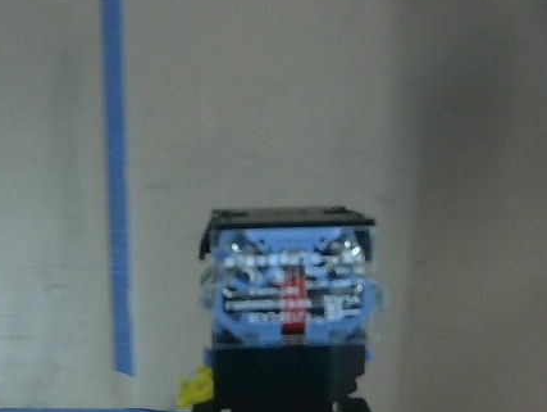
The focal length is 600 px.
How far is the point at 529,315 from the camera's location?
0.312 metres

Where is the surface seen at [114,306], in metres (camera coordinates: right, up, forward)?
(-0.079, -0.050, 0.291)

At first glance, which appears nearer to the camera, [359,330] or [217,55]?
[359,330]

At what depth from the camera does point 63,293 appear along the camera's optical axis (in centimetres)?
28.8

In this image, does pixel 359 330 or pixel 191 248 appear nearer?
pixel 359 330

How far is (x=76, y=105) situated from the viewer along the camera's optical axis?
277mm

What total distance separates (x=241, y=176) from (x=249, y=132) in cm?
2.1

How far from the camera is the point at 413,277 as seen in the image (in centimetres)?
30.3

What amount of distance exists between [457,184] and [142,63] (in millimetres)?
163

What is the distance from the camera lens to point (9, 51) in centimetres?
27.1

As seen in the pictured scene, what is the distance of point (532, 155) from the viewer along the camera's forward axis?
0.987 ft

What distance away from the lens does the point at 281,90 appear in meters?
0.285

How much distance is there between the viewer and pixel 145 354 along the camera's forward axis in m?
0.296

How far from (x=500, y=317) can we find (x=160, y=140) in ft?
0.633

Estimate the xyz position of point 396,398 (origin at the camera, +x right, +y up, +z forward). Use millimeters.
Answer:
(64, -100, 311)

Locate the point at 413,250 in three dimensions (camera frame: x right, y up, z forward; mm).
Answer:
(69, -22, 302)

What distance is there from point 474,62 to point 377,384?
0.167 meters

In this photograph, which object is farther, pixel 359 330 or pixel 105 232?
pixel 105 232

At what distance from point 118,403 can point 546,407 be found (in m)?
0.223

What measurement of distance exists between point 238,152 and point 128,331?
105 mm

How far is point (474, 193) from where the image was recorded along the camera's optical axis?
301 mm
